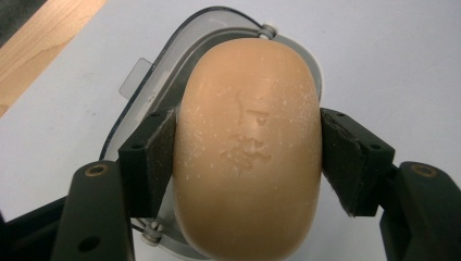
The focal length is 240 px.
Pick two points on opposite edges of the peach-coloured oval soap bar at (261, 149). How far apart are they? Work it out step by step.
Physical size: about 5.7 cm
Edge pixels: (175, 146), (321, 152)
Apparent size = sqrt((321 - 175)^2 + (152 - 146)^2) = 146 px
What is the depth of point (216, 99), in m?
0.087
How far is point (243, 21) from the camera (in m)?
0.139
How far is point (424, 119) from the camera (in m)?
0.168
